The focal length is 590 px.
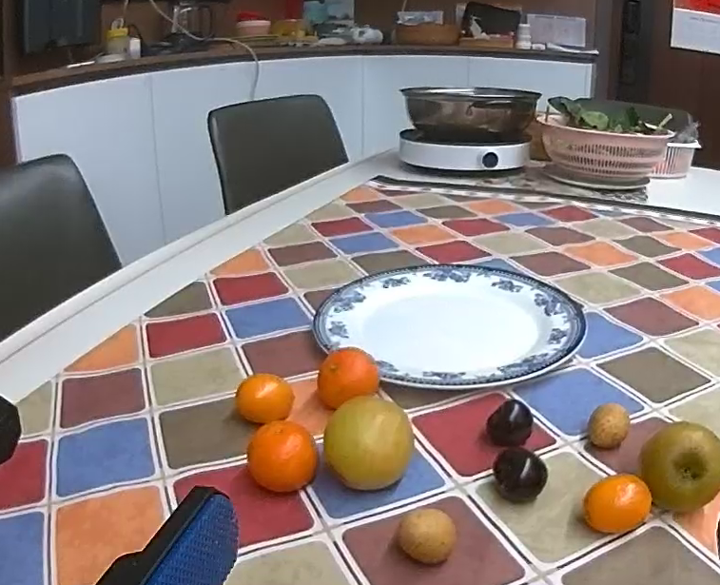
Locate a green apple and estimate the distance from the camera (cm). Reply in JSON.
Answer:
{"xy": [683, 465], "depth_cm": 25.0}

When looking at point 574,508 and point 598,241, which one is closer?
point 574,508

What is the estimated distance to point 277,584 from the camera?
24.9 cm

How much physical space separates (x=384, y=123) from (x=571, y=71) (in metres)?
0.752

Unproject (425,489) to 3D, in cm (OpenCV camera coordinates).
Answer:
(3.3, 10.6, 30.3)

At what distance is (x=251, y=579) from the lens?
0.252 metres

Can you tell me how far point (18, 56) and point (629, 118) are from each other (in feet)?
4.847

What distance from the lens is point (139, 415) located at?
0.384m

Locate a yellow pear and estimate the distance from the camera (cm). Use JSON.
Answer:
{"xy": [369, 442], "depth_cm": 29.0}

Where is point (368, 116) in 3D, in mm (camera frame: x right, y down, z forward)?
(18, -701, 2282)

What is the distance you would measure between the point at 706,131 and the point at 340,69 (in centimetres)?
156.4

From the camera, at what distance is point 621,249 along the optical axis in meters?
0.643

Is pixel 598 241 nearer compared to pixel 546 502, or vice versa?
pixel 546 502

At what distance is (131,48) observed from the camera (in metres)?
1.549

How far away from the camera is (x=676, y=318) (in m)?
0.472

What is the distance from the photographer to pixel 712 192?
0.942 metres

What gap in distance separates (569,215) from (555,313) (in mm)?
359

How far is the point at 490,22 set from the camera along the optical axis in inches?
84.99

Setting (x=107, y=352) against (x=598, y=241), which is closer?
(x=107, y=352)

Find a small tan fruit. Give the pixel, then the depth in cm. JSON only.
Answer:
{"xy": [425, 533], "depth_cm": 24.7}
